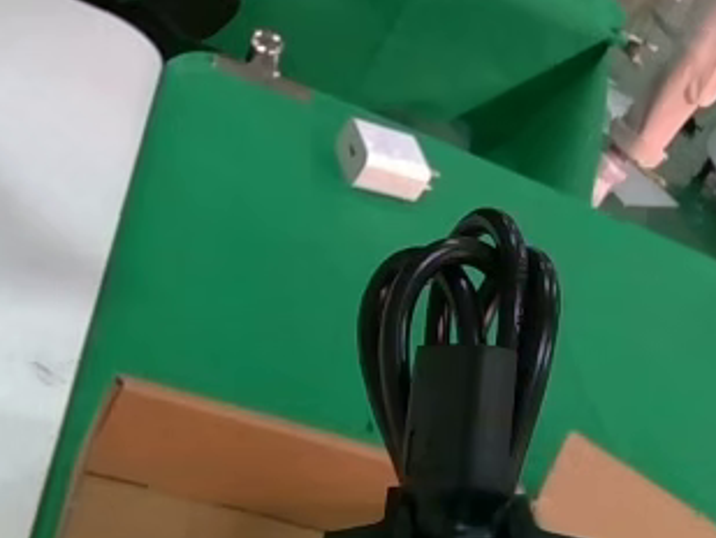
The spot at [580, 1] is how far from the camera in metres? ~1.208 m
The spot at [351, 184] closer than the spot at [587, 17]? Yes
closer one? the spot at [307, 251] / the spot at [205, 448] The spot at [205, 448]
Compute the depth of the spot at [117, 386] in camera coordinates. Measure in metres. ~0.331 m
